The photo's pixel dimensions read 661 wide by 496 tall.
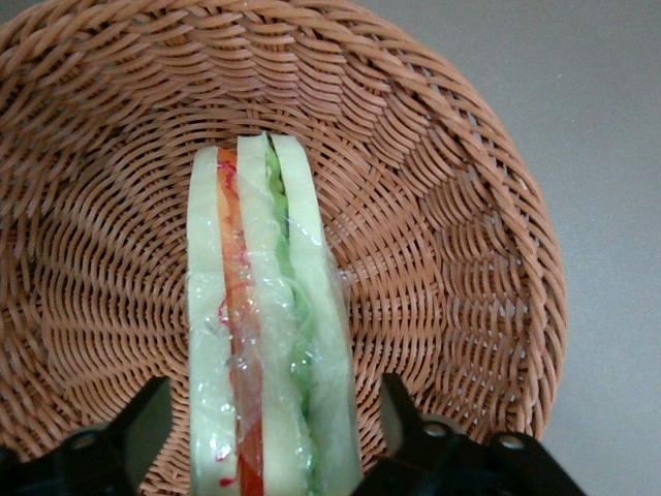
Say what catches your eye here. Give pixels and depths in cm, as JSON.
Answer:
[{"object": "basket", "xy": [485, 259], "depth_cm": 17.6}, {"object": "sandwich", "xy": [271, 342], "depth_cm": 11.6}]

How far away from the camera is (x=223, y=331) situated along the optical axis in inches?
4.65

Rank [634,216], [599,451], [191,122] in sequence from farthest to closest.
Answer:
1. [599,451]
2. [634,216]
3. [191,122]

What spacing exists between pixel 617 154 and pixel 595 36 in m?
0.059

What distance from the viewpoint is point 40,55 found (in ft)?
0.494

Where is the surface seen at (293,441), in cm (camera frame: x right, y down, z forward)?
(-1.1, 5.0, 10.6)

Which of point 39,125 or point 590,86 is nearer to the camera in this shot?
point 39,125

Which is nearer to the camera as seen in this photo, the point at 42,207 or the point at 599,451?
the point at 42,207

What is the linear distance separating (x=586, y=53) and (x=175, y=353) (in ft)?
0.850

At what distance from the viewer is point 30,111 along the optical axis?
6.47 inches

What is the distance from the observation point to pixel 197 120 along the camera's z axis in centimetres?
19.1

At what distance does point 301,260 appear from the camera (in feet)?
0.436

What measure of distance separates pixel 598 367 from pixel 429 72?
0.193 m

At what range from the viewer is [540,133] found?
205mm

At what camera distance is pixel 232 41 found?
0.520 ft

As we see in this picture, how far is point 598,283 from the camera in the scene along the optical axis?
21.9cm

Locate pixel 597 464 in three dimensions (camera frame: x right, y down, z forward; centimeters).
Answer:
(15.8, 12.6, 23.9)

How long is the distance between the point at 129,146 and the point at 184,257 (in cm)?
5.9
